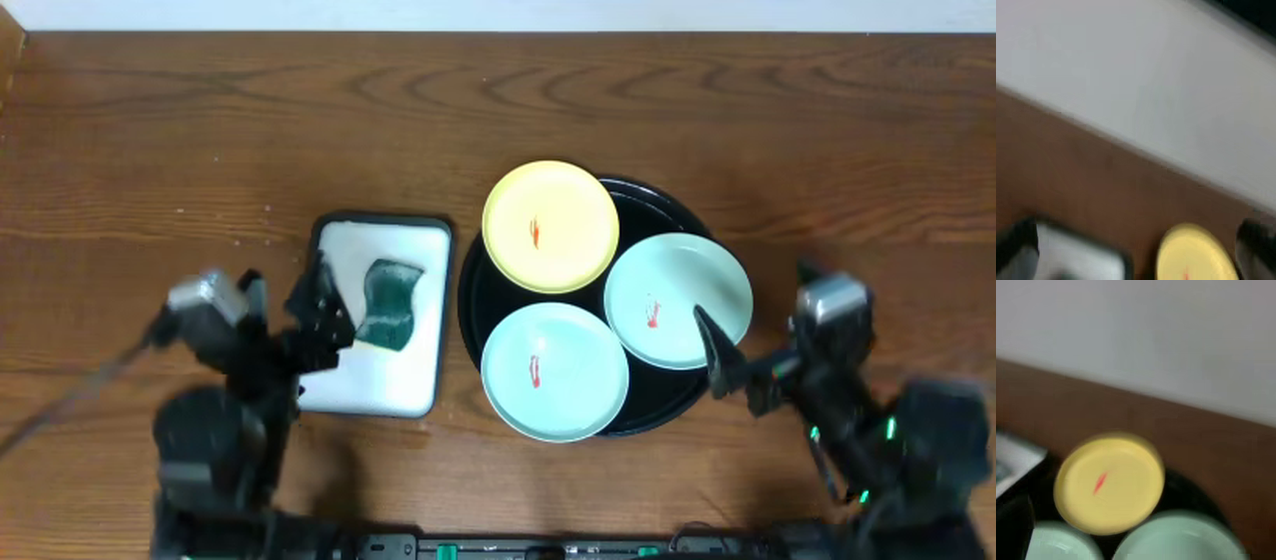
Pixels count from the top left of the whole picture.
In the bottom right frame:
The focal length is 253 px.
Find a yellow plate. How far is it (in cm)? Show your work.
Position in the image: (1110, 483)
Edge pixels: (1059, 514), (1158, 455)
Span in the image = √((1158 − 1059)² + (514 − 455)²) = 115 px
Actual span ≈ 19.5 cm
Depth = focal length × actual span ÷ span in the image = 253 × 19.5 ÷ 115 = 42.9 cm
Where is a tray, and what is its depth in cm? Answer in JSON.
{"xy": [1187, 490], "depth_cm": 45.2}
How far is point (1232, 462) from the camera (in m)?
0.51
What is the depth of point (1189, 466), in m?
0.50
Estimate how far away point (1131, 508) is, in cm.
41.1
